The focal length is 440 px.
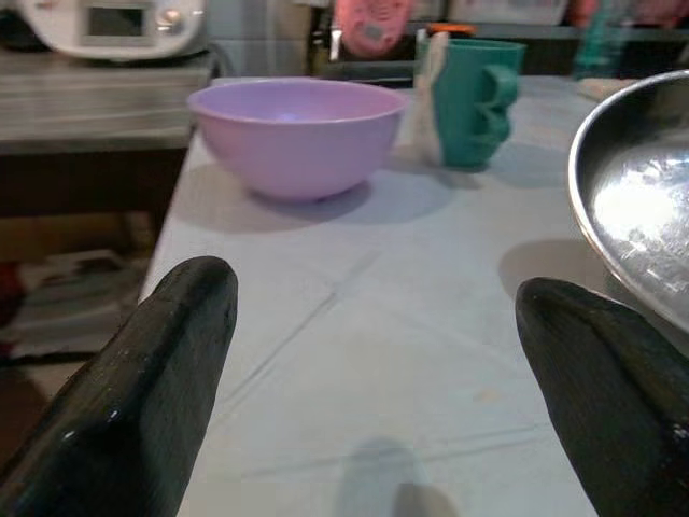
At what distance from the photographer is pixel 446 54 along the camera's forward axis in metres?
0.308

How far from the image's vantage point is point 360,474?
0.131m

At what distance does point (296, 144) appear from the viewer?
0.237 meters

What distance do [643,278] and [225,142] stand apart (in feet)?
0.721

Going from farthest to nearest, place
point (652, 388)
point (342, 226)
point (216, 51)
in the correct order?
point (216, 51), point (342, 226), point (652, 388)

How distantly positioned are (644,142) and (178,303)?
234 mm

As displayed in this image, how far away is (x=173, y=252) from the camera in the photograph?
9.39 inches

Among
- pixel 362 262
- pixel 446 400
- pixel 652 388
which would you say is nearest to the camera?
pixel 652 388

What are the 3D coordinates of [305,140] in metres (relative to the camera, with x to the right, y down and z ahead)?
(-0.023, -0.063, 0.235)

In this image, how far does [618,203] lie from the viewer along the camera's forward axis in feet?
0.674

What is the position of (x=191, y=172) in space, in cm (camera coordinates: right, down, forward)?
(-12.1, -6.6, 33.9)

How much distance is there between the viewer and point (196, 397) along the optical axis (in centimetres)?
7.6

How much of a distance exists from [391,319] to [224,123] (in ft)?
0.457

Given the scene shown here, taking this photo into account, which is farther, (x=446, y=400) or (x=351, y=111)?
(x=351, y=111)

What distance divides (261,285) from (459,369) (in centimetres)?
9.9

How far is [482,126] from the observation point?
321mm

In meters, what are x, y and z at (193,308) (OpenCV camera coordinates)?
(-0.026, 0.009, 0.074)

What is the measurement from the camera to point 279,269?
224 mm

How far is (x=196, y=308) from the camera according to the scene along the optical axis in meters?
0.074

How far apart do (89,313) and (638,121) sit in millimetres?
947

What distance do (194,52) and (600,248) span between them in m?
0.829

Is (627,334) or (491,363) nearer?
(627,334)

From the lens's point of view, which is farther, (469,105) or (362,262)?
(469,105)
